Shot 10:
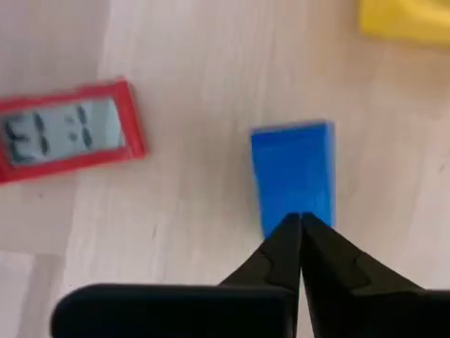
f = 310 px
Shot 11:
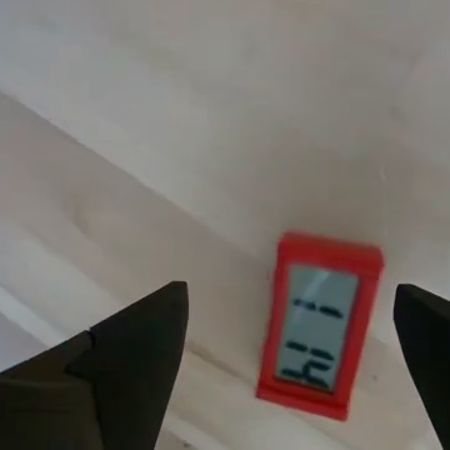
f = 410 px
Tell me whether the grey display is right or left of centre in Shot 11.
right

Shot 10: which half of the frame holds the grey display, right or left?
left

